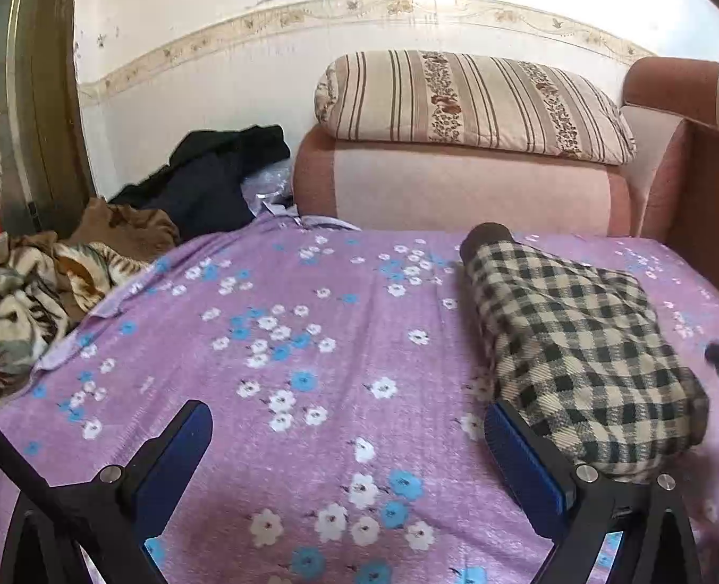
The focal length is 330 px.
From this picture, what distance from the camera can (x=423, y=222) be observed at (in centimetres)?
63.6

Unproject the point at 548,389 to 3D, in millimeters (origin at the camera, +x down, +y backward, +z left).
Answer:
(62, -182, -125)

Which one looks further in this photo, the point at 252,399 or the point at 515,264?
the point at 515,264

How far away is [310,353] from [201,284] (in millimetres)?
235

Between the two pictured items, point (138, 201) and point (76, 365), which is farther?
point (138, 201)

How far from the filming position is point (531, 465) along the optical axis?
0.07 metres

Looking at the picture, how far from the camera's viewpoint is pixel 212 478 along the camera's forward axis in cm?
19.7

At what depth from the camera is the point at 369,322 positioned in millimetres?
364

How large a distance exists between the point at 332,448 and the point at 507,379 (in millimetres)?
142

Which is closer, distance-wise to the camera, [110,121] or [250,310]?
[250,310]

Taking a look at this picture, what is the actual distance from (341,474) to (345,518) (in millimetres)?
36

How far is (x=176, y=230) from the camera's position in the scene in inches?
21.32

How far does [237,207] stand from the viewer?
1.971ft

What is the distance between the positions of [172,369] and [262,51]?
34.25 inches

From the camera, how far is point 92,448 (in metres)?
0.20

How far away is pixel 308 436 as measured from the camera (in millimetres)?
237

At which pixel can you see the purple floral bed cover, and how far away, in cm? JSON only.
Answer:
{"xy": [299, 369], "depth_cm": 30.3}

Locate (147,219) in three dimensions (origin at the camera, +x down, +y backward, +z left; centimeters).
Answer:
(-14.0, -50.7, 39.2)
